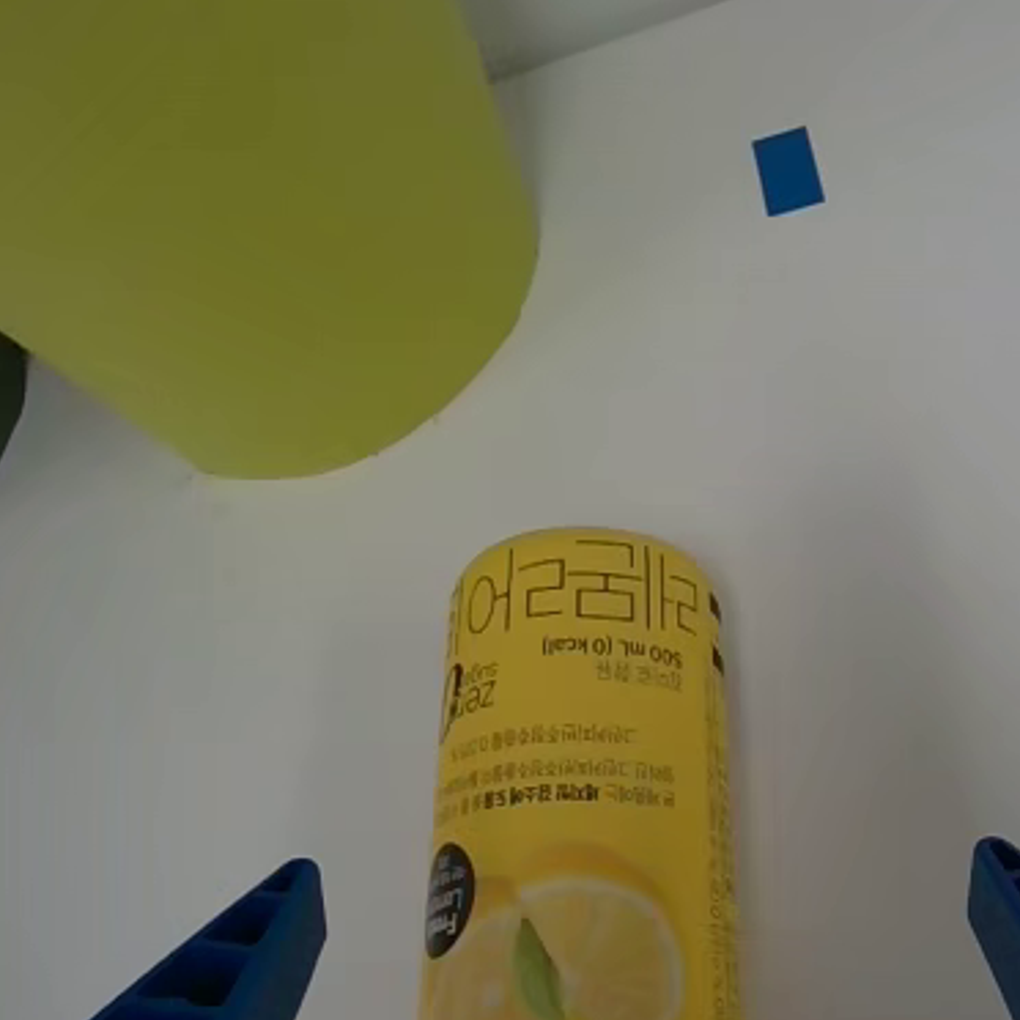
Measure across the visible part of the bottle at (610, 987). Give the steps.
True size: about 5.9 cm
Edges: (423, 987), (738, 987)
Size in pixels = 738 - 423 = 315 px
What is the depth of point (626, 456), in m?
0.319
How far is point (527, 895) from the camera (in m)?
0.196
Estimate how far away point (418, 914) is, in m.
0.269
